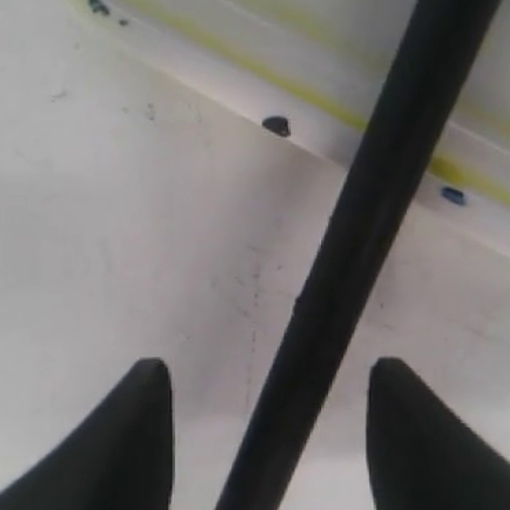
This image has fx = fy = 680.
**What is the Euclidean distance from the gripper fingertips to the brush handle located at (372, 201)?**
around 0.041 m

